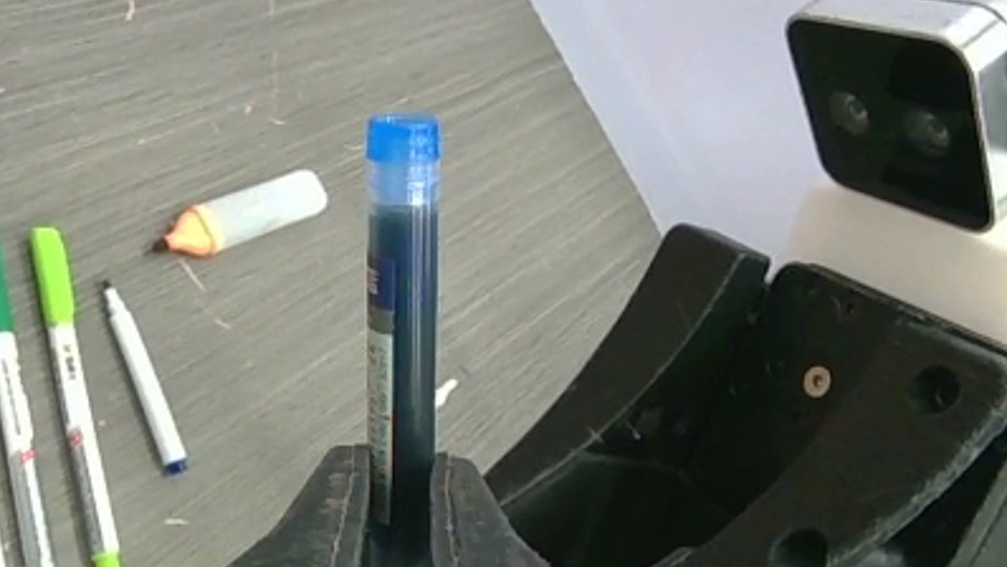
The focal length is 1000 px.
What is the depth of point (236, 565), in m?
0.098
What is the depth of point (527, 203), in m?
0.631
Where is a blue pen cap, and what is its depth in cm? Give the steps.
Pixel: (401, 140)
Endpoints: (403, 115), (403, 203)
Span in pixels = 203 − 115 = 88 px
Real span ≈ 1.1 cm
Depth = focal length × real span / span in pixels = 1000 × 1.1 / 88 = 12.5 cm
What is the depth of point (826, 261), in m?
0.199
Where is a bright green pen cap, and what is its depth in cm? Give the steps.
Pixel: (54, 277)
Endpoints: (46, 229), (59, 322)
Span in pixels = √((59 − 46)² + (322 − 229)²) = 94 px
Real span ≈ 3.9 cm
Depth = focal length × real span / span in pixels = 1000 × 3.9 / 94 = 41.5 cm
